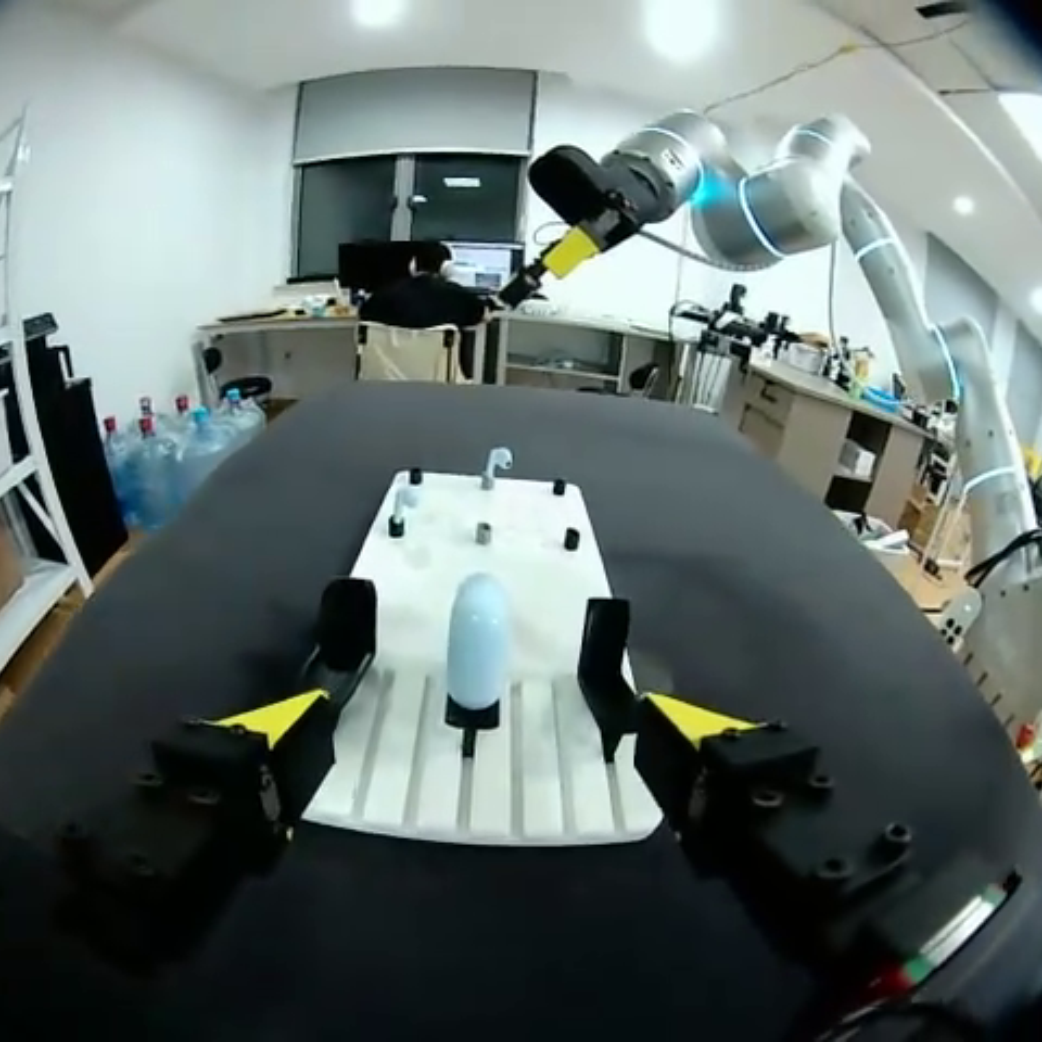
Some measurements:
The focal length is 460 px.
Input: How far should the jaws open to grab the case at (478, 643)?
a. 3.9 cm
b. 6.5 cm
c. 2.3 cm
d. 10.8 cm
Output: c. 2.3 cm
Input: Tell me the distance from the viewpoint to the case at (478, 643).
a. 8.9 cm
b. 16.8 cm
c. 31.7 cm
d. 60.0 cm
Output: b. 16.8 cm
